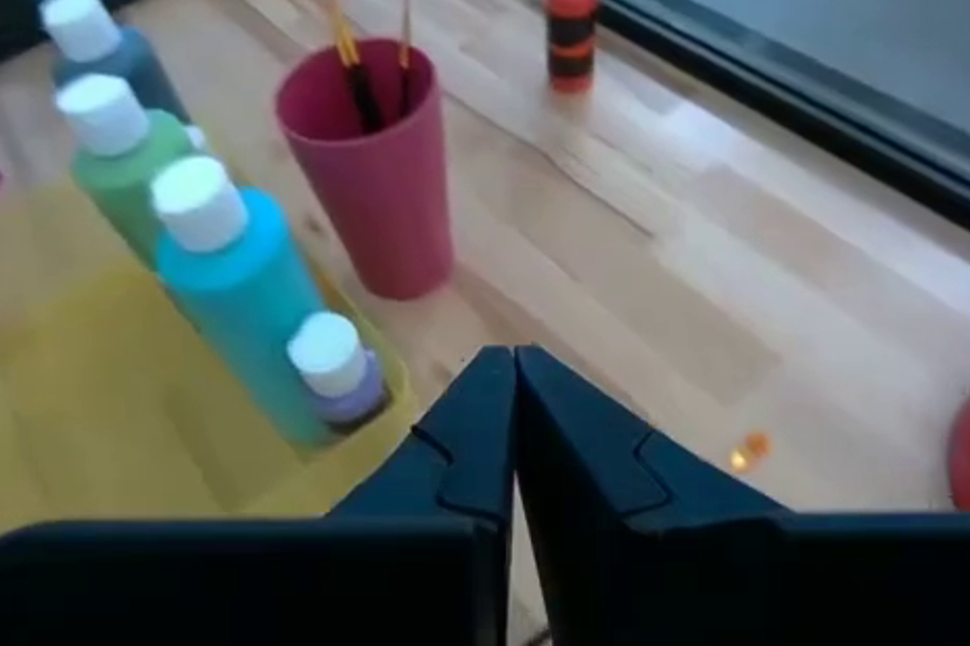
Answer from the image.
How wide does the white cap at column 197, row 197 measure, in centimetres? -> 2.7 centimetres
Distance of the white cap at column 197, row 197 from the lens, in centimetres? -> 22.3 centimetres
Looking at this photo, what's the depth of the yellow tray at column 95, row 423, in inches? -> 14.4 inches
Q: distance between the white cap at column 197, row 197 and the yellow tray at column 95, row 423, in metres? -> 0.210 metres
